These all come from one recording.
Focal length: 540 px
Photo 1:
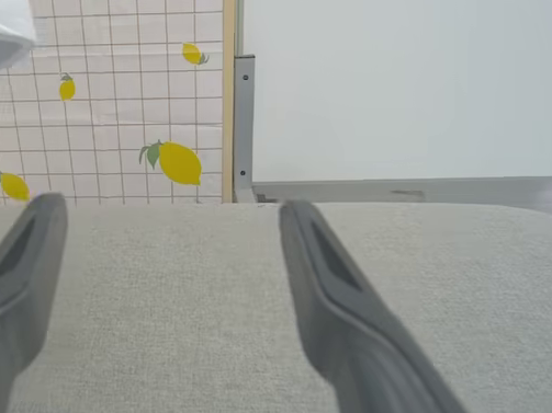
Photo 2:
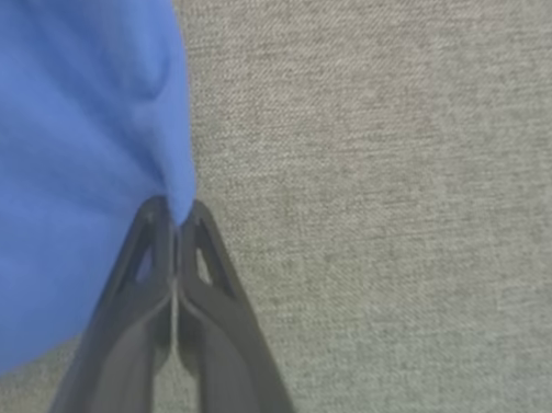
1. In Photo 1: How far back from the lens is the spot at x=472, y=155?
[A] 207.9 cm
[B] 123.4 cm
B
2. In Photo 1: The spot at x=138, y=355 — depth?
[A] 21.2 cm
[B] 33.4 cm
B
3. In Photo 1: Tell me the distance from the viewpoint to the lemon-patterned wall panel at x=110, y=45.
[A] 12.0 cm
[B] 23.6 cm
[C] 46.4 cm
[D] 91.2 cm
D
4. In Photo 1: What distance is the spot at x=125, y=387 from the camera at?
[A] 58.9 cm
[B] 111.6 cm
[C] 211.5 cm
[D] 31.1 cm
D
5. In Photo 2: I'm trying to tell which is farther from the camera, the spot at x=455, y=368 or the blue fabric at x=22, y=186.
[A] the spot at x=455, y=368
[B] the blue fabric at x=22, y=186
A
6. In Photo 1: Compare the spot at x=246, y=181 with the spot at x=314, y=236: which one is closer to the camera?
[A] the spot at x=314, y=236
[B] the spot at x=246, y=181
A
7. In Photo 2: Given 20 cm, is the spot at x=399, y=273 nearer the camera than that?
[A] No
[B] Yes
B
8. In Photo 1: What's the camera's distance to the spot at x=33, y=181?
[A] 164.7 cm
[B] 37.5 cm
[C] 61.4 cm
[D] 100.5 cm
D
